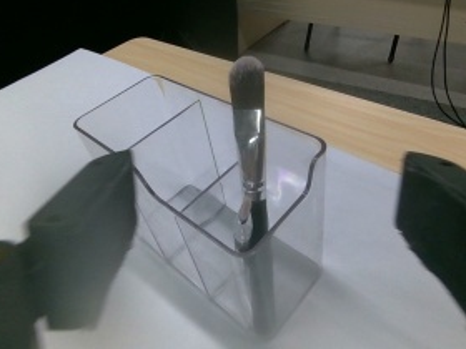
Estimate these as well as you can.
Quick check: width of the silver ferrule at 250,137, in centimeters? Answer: I'd say 1.3 cm.
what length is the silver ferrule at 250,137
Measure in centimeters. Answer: It comes to about 4.4 cm.
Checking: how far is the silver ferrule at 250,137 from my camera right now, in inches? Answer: Looks like 6.9 in.
